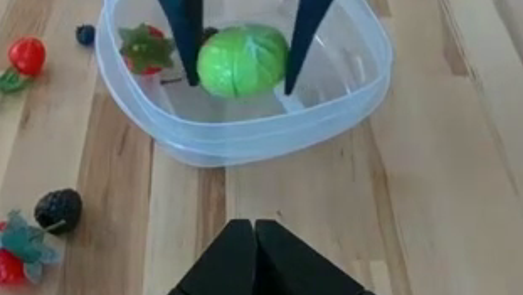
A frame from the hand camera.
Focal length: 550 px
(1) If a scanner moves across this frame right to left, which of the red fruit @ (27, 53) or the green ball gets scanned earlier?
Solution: the green ball
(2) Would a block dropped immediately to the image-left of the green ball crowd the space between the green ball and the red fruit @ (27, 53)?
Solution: yes
